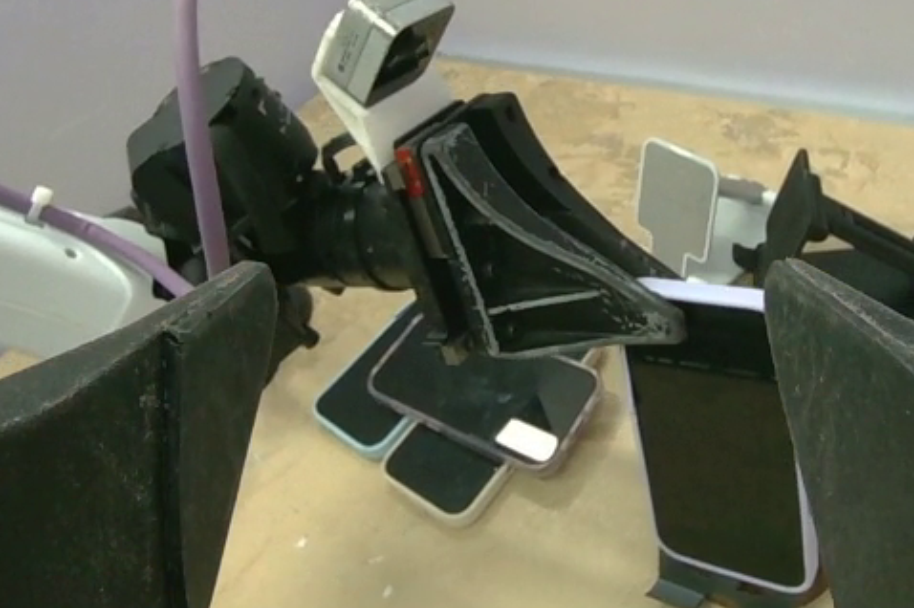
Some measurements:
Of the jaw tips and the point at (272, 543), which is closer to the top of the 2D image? the jaw tips
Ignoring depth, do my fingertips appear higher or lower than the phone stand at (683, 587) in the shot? higher
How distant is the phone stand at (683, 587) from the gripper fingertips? about 32.6 centimetres
